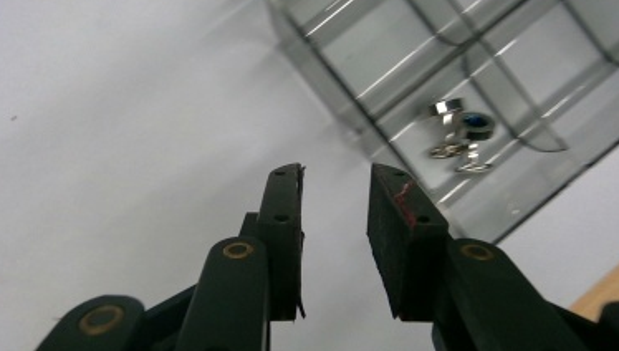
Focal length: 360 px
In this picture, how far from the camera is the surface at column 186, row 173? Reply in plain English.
Seen from the camera, the surface at column 186, row 173 lies at a depth of 0.16 m.
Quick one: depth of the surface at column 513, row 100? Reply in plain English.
The scene depth at the surface at column 513, row 100 is 0.17 m.
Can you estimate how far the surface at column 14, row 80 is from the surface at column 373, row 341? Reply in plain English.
A string stretched from the surface at column 373, row 341 to the surface at column 14, row 80 would measure 0.21 m.
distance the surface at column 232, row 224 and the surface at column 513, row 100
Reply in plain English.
Taking depth into account, the surface at column 232, row 224 and the surface at column 513, row 100 are 0.14 m apart.
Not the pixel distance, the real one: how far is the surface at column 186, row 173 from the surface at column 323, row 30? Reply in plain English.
From the surface at column 186, row 173 to the surface at column 323, row 30 it is 0.09 m.
